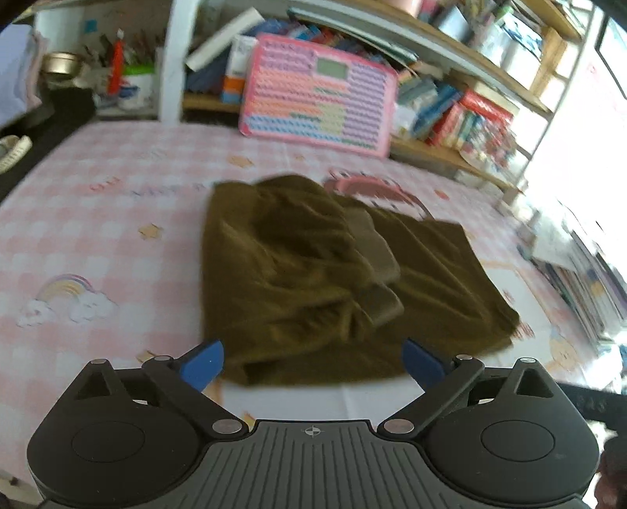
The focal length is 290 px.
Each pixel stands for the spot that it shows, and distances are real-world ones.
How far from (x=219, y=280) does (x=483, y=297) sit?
31.5 centimetres

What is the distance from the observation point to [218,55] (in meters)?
0.471

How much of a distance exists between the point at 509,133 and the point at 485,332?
2.342ft

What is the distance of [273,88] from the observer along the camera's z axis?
19.30 inches

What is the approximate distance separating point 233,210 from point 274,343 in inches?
4.51

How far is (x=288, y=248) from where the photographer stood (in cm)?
23.9

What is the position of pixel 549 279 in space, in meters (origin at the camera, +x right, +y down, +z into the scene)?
(0.500, 0.044, 0.471)

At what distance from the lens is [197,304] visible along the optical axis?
22.9cm

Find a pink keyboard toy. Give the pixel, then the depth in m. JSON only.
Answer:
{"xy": [317, 105], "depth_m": 0.529}

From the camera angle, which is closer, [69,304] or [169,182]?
[69,304]

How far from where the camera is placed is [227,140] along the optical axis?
1.569 feet

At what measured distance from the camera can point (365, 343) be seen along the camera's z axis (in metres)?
0.232

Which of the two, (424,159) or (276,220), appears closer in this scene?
(276,220)

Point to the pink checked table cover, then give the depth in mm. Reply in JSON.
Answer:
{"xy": [98, 235], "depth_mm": 247}

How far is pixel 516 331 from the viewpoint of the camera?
32.0 centimetres

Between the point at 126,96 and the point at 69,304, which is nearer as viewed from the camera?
the point at 69,304

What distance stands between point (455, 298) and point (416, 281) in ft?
0.178

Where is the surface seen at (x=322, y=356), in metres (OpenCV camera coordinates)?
(0.007, 0.077, 0.213)

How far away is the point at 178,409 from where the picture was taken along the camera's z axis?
0.063 metres
